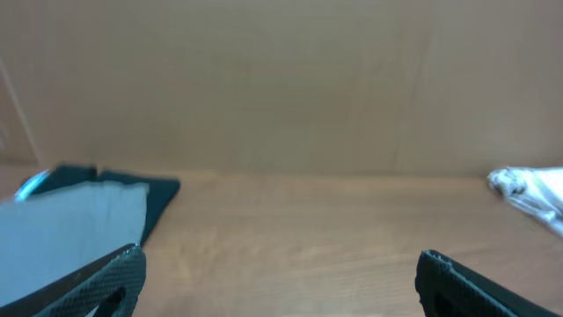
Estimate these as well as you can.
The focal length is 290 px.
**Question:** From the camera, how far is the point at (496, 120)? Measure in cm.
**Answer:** The point at (496, 120) sits about 69.5 cm away.

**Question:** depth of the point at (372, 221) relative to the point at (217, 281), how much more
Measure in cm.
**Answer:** Estimated 15.3 cm.

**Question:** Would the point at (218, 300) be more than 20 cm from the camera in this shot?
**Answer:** Yes.

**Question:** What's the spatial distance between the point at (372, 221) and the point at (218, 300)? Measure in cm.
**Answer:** My estimate is 31.6 cm.

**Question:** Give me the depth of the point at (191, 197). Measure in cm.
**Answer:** I'd say 56.2 cm.

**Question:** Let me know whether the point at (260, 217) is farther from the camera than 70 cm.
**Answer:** No.

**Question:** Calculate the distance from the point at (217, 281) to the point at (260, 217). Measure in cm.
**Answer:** Estimated: 15.7 cm.

